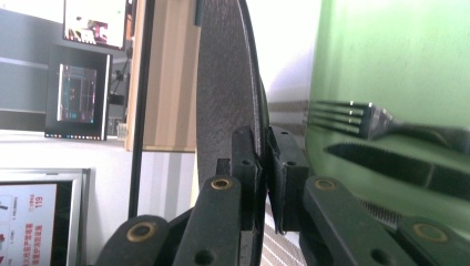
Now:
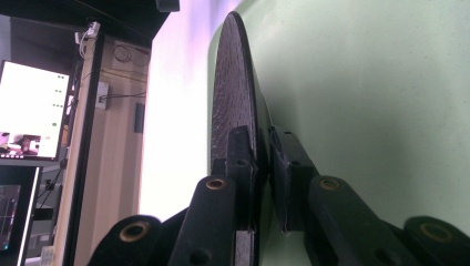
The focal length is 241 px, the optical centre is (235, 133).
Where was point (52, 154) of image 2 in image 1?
[119, 44]
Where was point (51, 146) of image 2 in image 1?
[118, 35]
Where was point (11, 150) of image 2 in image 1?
[85, 35]
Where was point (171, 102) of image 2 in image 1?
out of view
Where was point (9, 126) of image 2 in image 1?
[81, 11]
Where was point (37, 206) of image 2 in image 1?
[110, 92]
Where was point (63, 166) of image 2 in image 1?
[129, 55]
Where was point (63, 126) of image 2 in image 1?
[127, 16]
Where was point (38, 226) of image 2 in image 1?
[113, 110]
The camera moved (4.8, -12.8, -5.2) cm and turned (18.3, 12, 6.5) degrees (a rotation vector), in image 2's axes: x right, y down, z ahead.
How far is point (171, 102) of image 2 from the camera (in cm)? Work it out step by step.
Same point in image 1: out of view, so can't triangulate
Depth: about 48.0 cm
